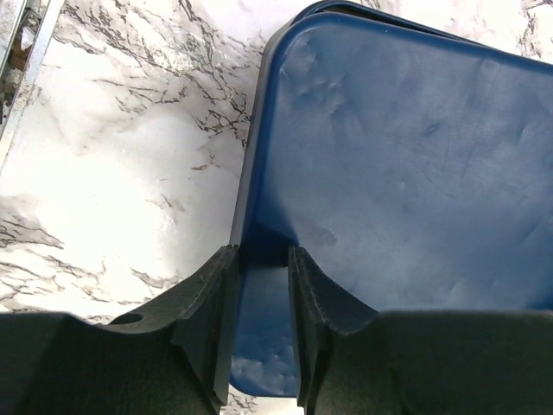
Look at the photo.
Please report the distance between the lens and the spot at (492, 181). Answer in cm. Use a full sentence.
The estimated depth of the spot at (492, 181) from the camera is 17cm.
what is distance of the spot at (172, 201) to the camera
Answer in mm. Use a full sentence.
From the lens, the spot at (172, 201) is about 199mm away.
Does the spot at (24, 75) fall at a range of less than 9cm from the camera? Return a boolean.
false
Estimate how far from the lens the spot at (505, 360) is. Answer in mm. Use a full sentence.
The spot at (505, 360) is at a depth of 31mm.
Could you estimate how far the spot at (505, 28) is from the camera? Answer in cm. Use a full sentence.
Along the camera's viewing axis, the spot at (505, 28) is 21cm out.
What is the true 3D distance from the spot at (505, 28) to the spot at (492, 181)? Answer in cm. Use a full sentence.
The distance separating the spot at (505, 28) and the spot at (492, 181) is roughly 11cm.
